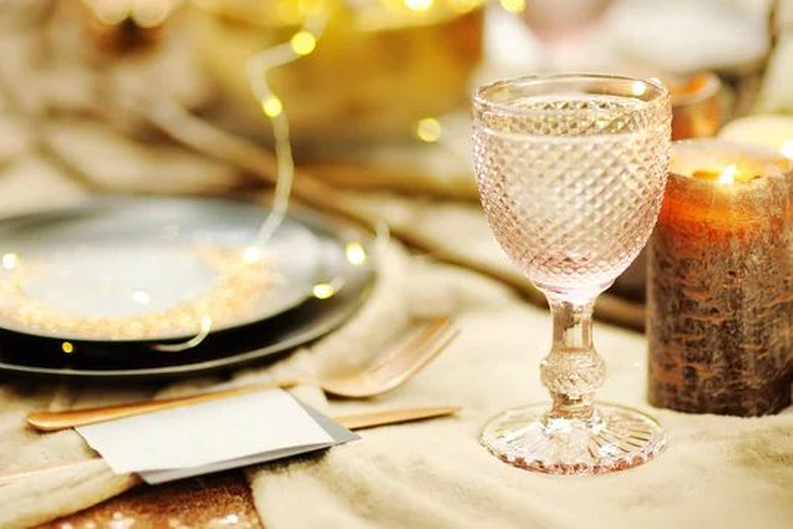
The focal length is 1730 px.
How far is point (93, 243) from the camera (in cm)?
85.5
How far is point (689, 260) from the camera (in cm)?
69.7
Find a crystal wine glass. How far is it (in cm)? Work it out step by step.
Position in the image: (571, 243)
Endpoints: (571, 75), (574, 470)
Size in the image = √((574 - 571)² + (470 - 75)²) = 395 px
Actual size ≈ 15.3 cm
Distance = focal length · actual size / size in the image = 1730 · 15.3 / 395 = 67.0 cm
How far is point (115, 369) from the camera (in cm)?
71.6
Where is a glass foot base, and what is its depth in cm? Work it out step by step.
Position in the image: (574, 439)
Endpoints: (481, 439), (664, 441)
Size in the image = √((664 - 481)² + (441 - 439)²) = 183 px
Actual size ≈ 7.3 cm
Distance = focal length · actual size / size in the image = 1730 · 7.3 / 183 = 69.0 cm
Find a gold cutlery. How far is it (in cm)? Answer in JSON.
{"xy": [344, 420], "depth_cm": 70.7}
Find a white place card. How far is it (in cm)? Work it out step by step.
Position in the image: (207, 433)
Endpoints: (92, 445), (319, 425)
Size in the image = √((319 - 92)² + (445 - 425)²) = 228 px
Actual size ≈ 9.0 cm
Distance = focal length · actual size / size in the image = 1730 · 9.0 / 228 = 68.3 cm
